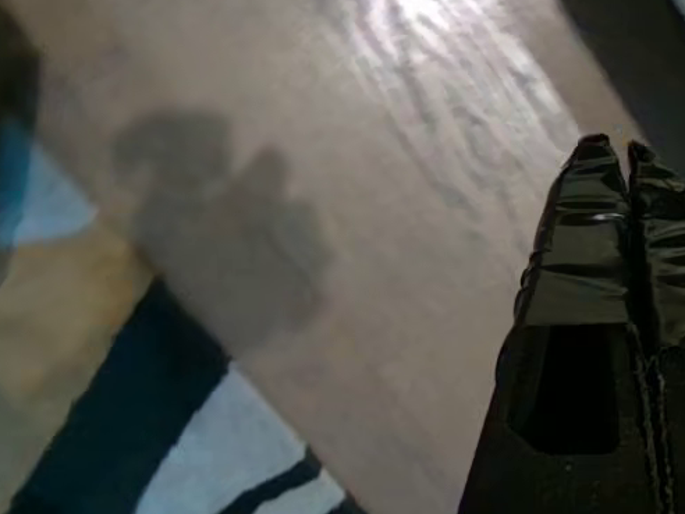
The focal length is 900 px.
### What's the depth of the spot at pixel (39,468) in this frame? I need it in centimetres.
Around 80.2cm

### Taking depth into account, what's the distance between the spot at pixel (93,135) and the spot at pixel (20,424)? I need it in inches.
Around 9.5in

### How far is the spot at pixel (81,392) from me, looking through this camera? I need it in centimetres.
Around 78.9cm

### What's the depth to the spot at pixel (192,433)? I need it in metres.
Around 0.795m

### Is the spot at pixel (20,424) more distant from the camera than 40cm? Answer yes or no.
Yes

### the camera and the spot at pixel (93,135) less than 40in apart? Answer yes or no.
Yes

